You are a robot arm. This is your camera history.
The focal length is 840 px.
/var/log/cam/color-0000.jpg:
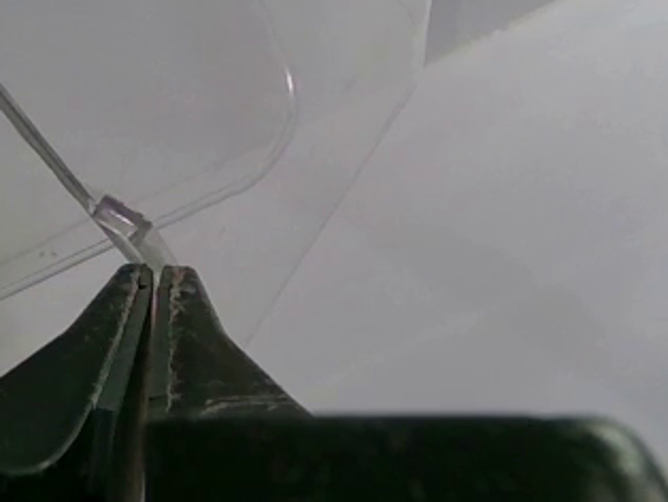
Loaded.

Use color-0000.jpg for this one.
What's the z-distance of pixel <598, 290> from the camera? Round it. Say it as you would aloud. Seventy-seven centimetres
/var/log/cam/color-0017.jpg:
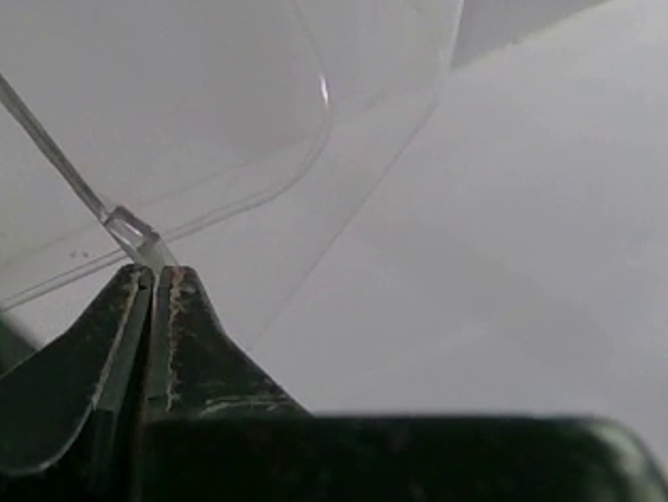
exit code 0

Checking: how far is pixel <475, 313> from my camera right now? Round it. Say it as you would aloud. Seventy-eight centimetres
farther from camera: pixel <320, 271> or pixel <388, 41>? Pixel <320, 271>
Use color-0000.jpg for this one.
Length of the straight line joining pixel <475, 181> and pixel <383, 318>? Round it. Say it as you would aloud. Fifteen centimetres
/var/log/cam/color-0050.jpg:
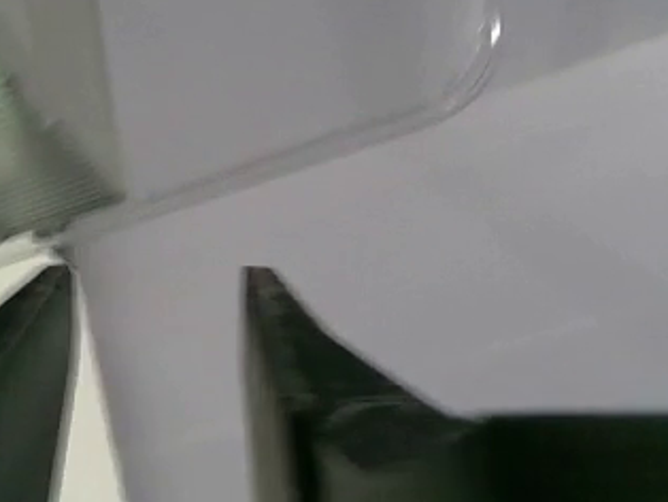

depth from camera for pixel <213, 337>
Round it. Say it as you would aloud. Eighty-two centimetres
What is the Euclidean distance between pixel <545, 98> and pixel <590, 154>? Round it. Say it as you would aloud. Seven centimetres
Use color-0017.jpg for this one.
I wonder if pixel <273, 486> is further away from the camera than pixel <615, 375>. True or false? False
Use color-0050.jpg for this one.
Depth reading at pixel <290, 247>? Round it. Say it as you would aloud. Eighty-four centimetres
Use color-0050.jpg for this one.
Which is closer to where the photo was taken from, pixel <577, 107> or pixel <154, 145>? Pixel <154, 145>
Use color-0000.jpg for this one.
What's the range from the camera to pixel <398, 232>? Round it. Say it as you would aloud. Eighty centimetres
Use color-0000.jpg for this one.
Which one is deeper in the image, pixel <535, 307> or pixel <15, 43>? Pixel <535, 307>
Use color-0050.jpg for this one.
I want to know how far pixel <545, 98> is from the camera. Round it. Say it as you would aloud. Eighty-five centimetres
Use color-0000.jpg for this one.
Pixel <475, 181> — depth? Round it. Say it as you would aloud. Eighty centimetres
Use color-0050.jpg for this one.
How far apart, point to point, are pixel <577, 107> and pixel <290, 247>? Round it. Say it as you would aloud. Thirty-one centimetres
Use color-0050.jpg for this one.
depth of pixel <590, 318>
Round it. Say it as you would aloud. Seventy-nine centimetres
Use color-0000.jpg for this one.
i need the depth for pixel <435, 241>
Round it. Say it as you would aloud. Seventy-nine centimetres
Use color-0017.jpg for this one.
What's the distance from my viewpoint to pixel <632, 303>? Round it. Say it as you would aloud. Seventy-seven centimetres
